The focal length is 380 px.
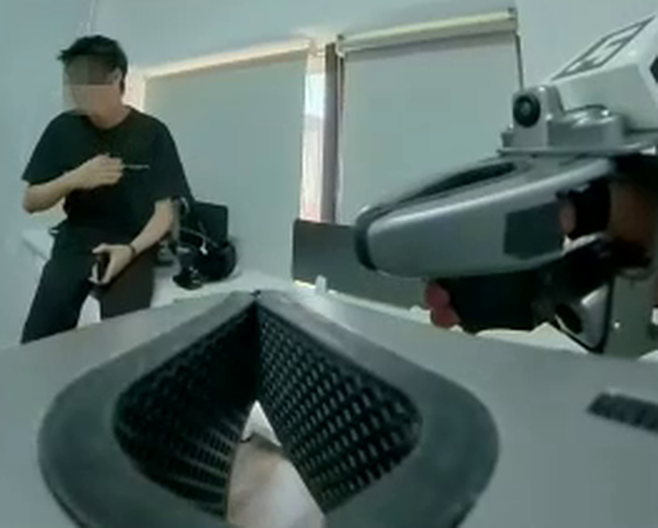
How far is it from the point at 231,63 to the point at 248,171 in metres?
0.558

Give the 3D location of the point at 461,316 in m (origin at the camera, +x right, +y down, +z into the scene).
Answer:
(0.072, 0.031, 0.219)

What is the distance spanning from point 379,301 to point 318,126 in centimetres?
73.4

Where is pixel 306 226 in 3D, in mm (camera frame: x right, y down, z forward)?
(-77, -128, 1345)

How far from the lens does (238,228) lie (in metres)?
1.733

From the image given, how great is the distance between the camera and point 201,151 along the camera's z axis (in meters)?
1.772

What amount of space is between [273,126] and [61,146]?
2.903 ft

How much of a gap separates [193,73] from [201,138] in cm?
37.8

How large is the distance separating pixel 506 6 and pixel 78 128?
1.507 m

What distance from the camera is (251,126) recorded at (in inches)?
63.37

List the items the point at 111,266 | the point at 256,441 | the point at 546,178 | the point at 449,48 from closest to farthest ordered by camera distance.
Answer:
the point at 546,178, the point at 111,266, the point at 449,48, the point at 256,441

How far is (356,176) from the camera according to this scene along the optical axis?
4.837 feet

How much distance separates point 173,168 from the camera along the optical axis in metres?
1.275

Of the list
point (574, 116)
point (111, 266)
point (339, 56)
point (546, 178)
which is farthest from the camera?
point (339, 56)

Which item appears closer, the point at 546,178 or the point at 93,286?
the point at 546,178

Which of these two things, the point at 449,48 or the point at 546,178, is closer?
the point at 546,178

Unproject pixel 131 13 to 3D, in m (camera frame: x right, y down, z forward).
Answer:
(-1.186, -1.456, 1.717)

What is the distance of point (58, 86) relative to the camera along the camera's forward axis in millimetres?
1534

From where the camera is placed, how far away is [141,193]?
1186 millimetres

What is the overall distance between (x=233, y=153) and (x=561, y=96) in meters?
1.651

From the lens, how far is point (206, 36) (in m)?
1.490

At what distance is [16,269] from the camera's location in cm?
164.1

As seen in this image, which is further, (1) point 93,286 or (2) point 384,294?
(2) point 384,294
